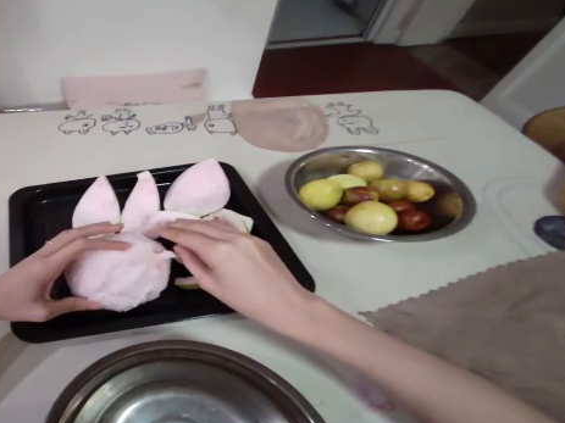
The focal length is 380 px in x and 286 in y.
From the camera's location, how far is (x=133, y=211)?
482 mm

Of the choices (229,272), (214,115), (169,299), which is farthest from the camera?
(214,115)

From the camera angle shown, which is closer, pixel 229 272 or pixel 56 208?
pixel 229 272

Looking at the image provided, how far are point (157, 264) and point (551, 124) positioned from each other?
2.456ft

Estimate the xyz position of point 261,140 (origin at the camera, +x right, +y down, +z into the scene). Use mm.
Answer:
(-36, -157, 684)

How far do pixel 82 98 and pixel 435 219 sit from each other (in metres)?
0.986

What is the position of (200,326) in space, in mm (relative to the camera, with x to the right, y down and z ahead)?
(-82, 163, 410)

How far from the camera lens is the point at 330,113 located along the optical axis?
77.2cm

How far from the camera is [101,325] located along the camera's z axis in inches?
14.40

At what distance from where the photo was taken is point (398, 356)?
34.9cm

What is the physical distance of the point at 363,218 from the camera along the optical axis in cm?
50.3

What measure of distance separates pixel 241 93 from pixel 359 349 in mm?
1119

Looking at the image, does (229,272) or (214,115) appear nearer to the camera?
(229,272)

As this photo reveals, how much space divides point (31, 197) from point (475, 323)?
53.1 cm

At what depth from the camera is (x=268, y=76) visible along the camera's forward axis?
103.86 inches

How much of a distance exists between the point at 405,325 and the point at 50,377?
1.228 ft

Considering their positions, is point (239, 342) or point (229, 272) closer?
point (229, 272)

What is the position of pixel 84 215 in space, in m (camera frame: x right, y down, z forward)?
(-0.253, 0.007, 0.467)

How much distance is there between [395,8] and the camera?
2.652 meters

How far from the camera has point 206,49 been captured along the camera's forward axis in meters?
1.093

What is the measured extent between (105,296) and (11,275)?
0.095 metres

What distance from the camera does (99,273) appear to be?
32.8 centimetres

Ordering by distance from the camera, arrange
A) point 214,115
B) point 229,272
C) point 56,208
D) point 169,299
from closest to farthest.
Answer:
point 229,272 < point 169,299 < point 56,208 < point 214,115
